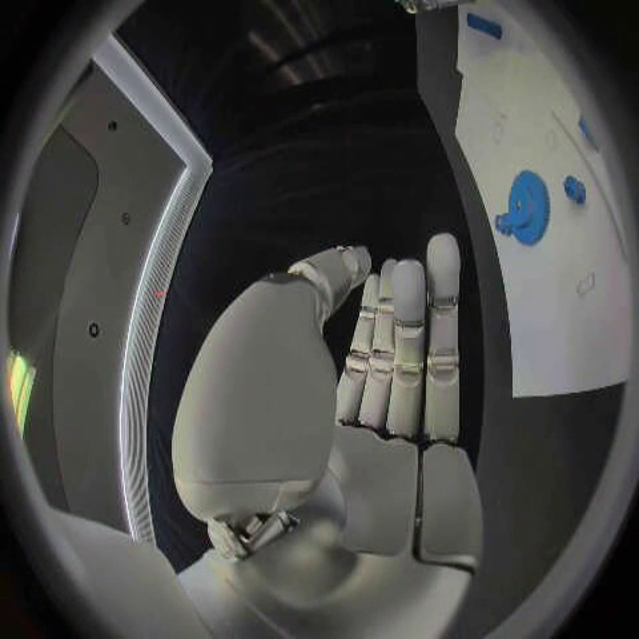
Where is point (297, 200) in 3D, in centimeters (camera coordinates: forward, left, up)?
(69.1, 10.3, 40.3)

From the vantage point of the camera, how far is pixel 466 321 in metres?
0.26

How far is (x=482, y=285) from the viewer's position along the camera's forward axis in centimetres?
23.5

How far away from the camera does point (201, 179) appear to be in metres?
1.16

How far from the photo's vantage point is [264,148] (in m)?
0.91

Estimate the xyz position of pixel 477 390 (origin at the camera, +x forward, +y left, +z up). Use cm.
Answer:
(22.3, -25.3, -9.1)

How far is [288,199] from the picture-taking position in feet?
2.35

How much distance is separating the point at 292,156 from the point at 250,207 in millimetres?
299

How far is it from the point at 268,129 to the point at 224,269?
86.3cm

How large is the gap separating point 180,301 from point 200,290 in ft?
0.96

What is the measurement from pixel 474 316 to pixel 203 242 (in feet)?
4.39

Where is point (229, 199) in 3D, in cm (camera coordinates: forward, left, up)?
(94.4, 57.3, 60.5)

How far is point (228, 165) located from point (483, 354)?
1.63 m

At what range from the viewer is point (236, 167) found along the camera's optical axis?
101.3 cm

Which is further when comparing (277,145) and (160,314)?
(160,314)

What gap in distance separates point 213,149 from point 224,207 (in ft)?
2.30

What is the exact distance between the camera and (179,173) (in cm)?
101.5

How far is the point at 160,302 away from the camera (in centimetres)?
115.3

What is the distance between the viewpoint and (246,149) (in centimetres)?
100.7
